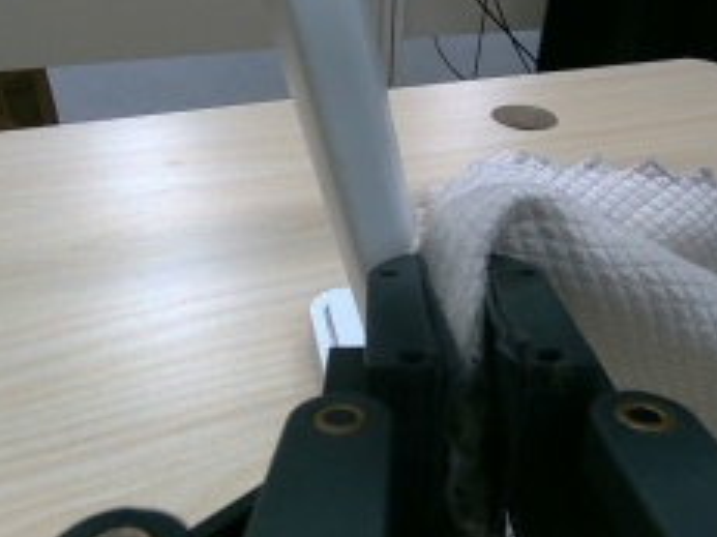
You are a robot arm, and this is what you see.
Give me the range from the camera to pixel (72, 498). Use a full sentence. Answer: The distance between the lens and pixel (72, 498) is 226 mm.
Pixel (603, 45) is how far from the camera? Use a full sentence. Answer: The depth of pixel (603, 45) is 1541 mm.
Estimate the camera's range to pixel (637, 38). Use a full sentence. Answer: The distance from the camera to pixel (637, 38) comes out to 1447 mm.
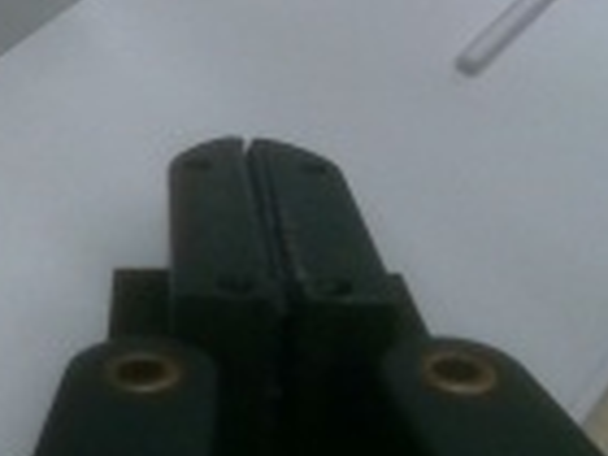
Give me the range from the camera to pixel (406, 175). Use a full sentence. Answer: The distance between the lens and pixel (406, 175) is 129 mm.
Pixel (49, 254) is how far from the camera? Use a full sentence. Answer: The depth of pixel (49, 254) is 114 mm.
Estimate the camera's range to pixel (136, 119). Use a full sentence. Answer: The distance from the camera to pixel (136, 119) comes out to 125 mm.
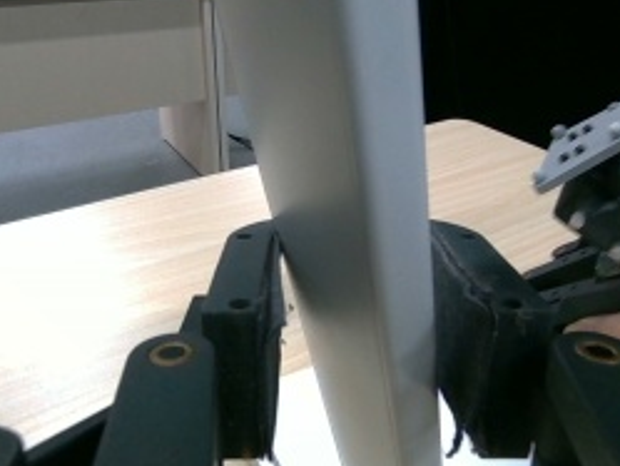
Give me the range from the camera to pixel (414, 320). Use a full sentence. Answer: The distance between the lens and pixel (414, 320) is 75 mm.
Pixel (257, 272) is how far from the camera? Use a full sentence. Answer: The depth of pixel (257, 272) is 86 mm.
Estimate the camera's range to pixel (220, 312). Use a full sentence. Answer: The distance from the camera to pixel (220, 312) comes out to 74 mm.
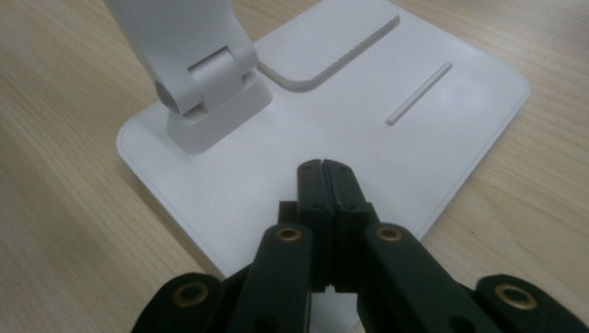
Give me the range from the camera to pixel (442, 226). Use a full sentence. Answer: The distance between the lens and pixel (442, 226) is 124 mm.
Pixel (311, 82) is how far from the camera? Use a full sentence. Answer: The depth of pixel (311, 82) is 144 mm.
Estimate the camera's range to pixel (352, 249). Use a full sentence. Answer: The distance from the camera to pixel (352, 249) comes out to 76 mm.
